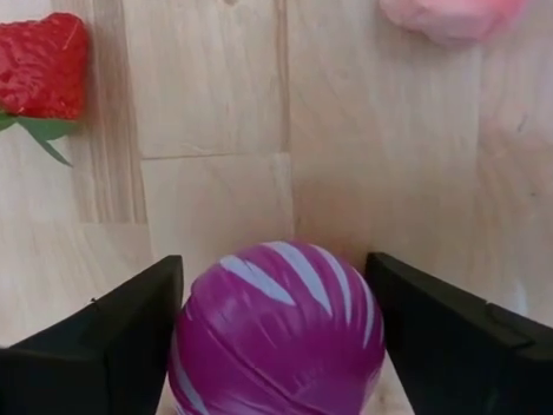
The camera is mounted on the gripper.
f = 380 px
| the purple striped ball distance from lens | 7.6 centimetres |
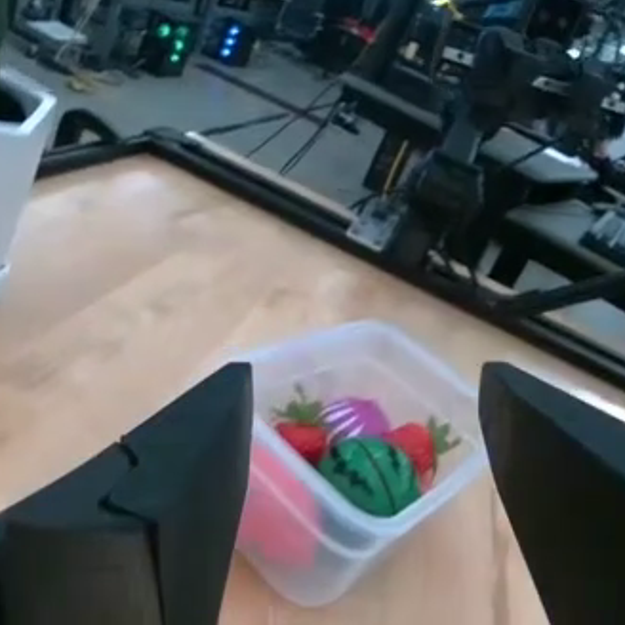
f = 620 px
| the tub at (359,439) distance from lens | 35.1 centimetres |
